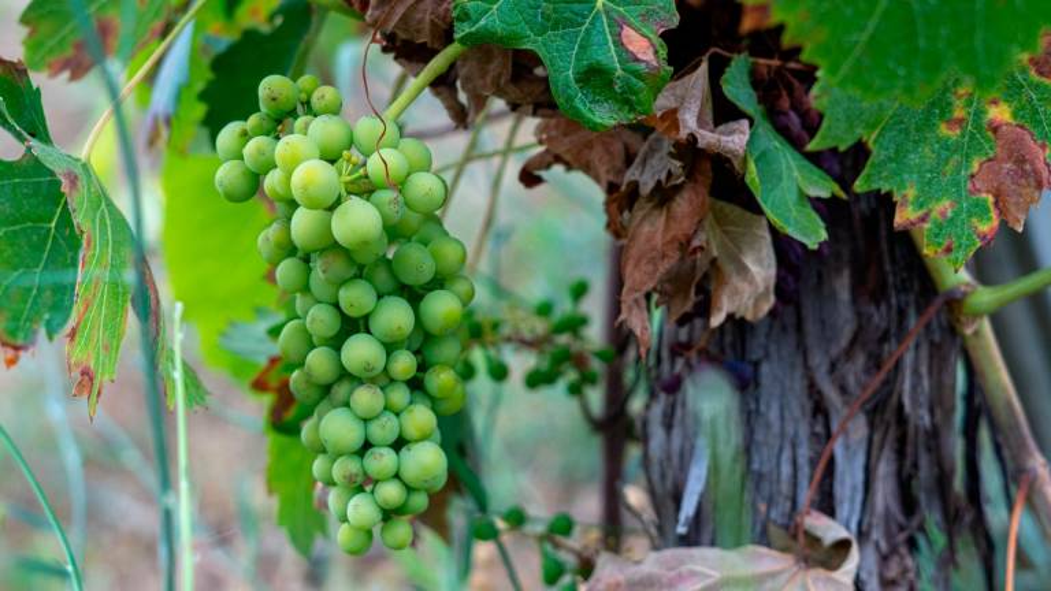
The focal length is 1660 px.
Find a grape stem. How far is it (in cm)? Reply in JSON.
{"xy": [424, 80], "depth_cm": 61.2}
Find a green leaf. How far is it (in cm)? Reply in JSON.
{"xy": [777, 166], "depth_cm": 61.3}
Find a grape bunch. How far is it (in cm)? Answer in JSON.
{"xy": [359, 297], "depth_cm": 59.0}
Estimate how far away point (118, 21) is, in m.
0.775
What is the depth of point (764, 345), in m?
0.749
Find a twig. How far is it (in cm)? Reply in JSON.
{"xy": [858, 408], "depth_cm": 73.7}
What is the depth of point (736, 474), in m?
0.760
